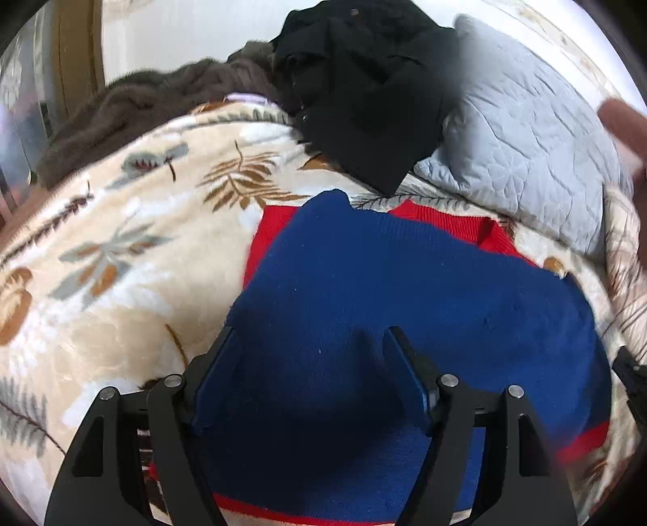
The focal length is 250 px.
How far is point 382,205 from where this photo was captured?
11.07 inches

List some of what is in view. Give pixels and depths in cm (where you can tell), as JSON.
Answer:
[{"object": "crumpled black garment", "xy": [364, 89], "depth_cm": 26.8}, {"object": "brown fuzzy cloth", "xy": [154, 101], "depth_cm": 35.4}, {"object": "pale grey quilted pillow", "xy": [526, 141]}]

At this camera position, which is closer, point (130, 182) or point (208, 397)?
point (208, 397)

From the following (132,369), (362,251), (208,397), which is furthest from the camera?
(362,251)

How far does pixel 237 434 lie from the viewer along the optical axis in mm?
104

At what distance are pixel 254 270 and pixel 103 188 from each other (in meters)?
0.313

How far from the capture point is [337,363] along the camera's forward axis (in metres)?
0.129

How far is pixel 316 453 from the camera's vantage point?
0.320 feet

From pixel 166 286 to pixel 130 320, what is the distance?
0.041m

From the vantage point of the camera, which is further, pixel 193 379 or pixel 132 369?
pixel 132 369

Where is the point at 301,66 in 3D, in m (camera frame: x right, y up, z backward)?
(-0.016, 0.335, -0.323)

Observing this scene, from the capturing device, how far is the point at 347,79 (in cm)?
27.8

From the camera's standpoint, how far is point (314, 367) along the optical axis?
12.8cm

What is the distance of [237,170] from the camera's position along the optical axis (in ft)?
0.941

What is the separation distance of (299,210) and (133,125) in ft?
1.447

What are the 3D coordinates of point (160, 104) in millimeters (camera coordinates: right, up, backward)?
(-310, 329, -364)

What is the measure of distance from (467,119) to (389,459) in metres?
0.401

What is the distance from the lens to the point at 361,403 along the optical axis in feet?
0.371
